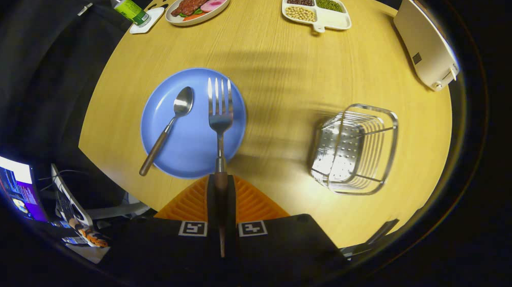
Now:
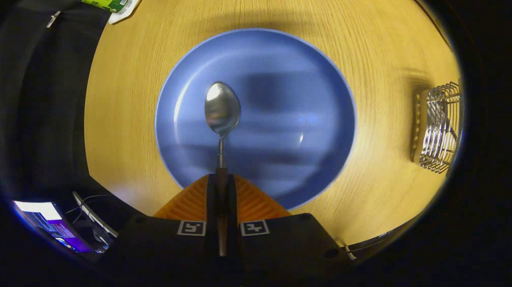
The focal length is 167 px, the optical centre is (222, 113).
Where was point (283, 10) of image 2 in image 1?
[238, 54]
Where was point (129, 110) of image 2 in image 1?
[128, 102]
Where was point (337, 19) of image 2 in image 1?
[273, 63]
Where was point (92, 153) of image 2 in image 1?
[88, 129]
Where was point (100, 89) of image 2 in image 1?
[110, 83]
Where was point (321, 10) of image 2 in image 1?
[265, 56]
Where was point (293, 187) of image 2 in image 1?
[206, 164]
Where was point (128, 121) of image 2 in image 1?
[124, 110]
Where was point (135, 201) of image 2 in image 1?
[110, 169]
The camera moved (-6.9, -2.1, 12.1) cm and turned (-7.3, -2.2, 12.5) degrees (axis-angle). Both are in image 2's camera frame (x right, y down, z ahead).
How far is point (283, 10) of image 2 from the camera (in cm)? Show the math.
Same point in image 1: (238, 54)
Lens distortion: too large to triangulate
Depth by eye ≈ 16.7 cm
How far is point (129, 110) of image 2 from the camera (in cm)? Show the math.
Same point in image 1: (128, 102)
Lens distortion: too large to triangulate
Depth by eye ≈ 26.2 cm
